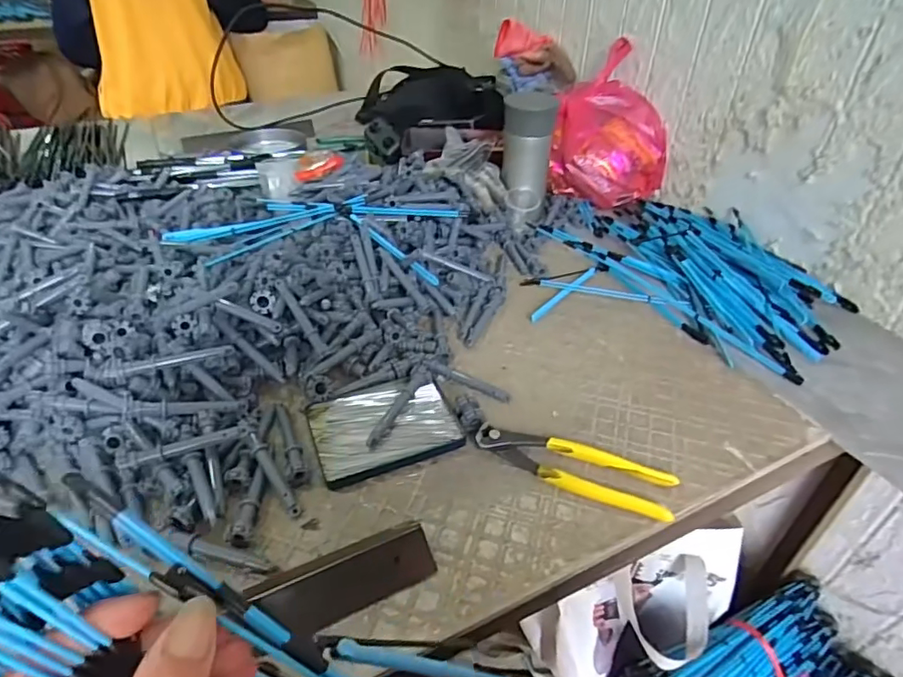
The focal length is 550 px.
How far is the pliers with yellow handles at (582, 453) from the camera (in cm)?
47.2
